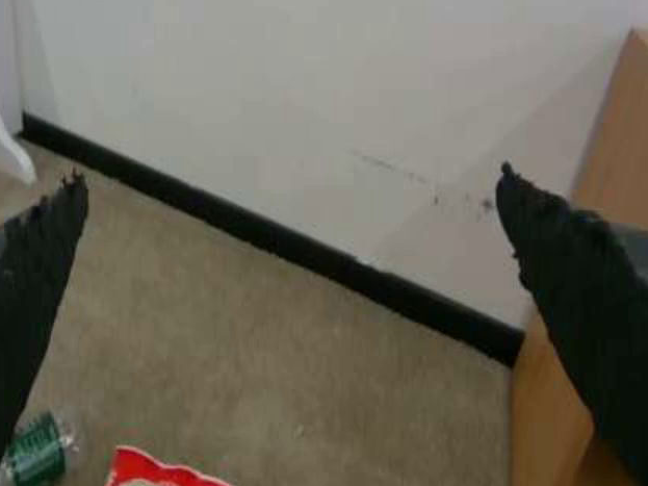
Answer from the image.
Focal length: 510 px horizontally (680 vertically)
How far into the scene is the surface at [254, 171], counting from the camera?
38.0 in
Could you estimate how far the surface at [156, 175] is from the camera?
40.7 in
Compare the depth of the surface at [118, 470] and the surface at [71, 380]; which is closer to the camera?
The surface at [118, 470]
Compare the depth of the surface at [354, 78] and the surface at [155, 460]; which is closer to the camera?
The surface at [155, 460]
Estimate the distance from the camera to the surface at [217, 357].
31.1 in
